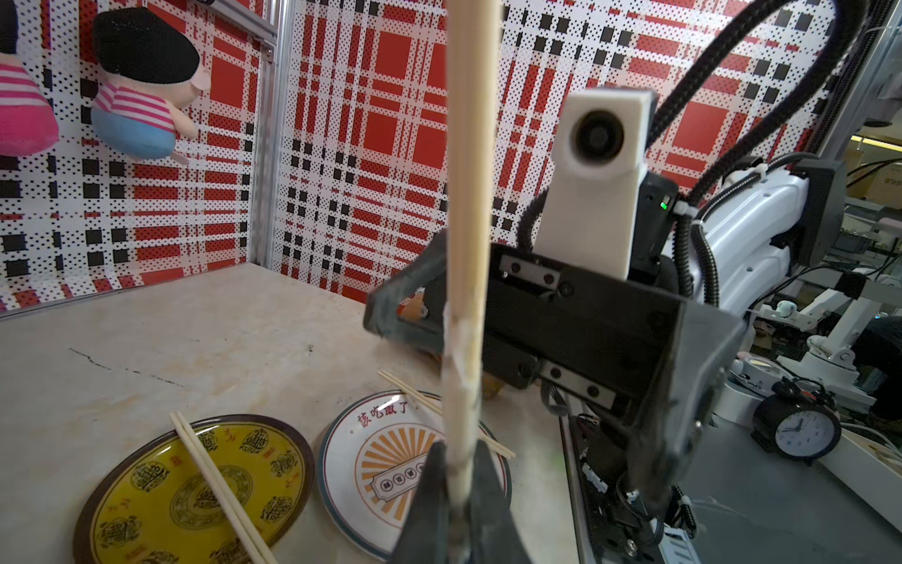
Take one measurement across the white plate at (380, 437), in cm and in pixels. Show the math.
Real size ≈ 16.6 cm
Opposite edges: (341, 530), (403, 394)
Size in pixels = √((403 - 341)² + (530 - 394)²) = 149 px
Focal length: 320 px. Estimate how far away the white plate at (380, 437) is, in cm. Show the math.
Distance from the camera = focal length × real size / size in pixels = 320 × 16.6 / 149 = 35.7 cm
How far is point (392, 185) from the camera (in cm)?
69.4
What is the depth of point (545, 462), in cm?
40.3
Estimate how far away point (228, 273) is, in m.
0.64
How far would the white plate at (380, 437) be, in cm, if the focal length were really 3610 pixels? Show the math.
Distance from the camera = focal length × real size / size in pixels = 3610 × 16.6 / 149 = 402.2 cm
